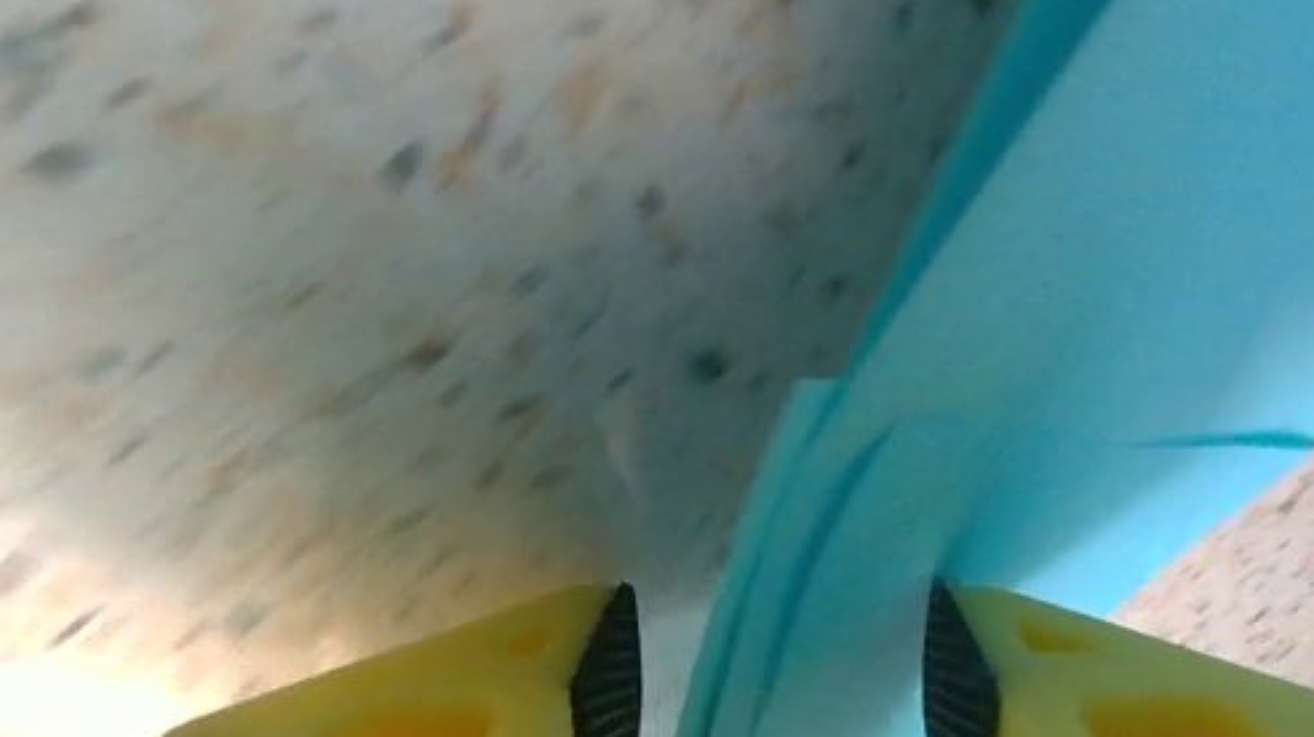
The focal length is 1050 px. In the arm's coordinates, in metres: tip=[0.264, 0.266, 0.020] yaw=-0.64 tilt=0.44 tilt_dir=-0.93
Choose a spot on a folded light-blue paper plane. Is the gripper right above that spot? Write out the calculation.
Folded light-blue paper plane: at (1192, 132)
Where the gripper would land: (771, 615)
Gap right in the picture ≈ 0.042 m
Gap up in the picture ≈ 0.039 m
Picture right, in the arm's axes = (cos(yaw), sin(yaw)) = (cos(-0.64), sin(-0.64)) = (0.802, -0.597)
Picture up, in the arm's axes = (-sin(yaw), cos(yaw)) = (0.597, 0.802)
Move = gap right × picture right + gap up × picture up = 0.042 × (0.802, -0.597) + 0.039 × (0.597, 0.802) = (0.057, 0.006) m
Goal = tip + move = (0.264, 0.266) + (0.057, 0.006) = (0.321, 0.272) m
Distance to move = √(0.057² + 0.006²) = 0.057 m
Lined up (within 0.02 m)? 0.057 ≥ 0.02, so no
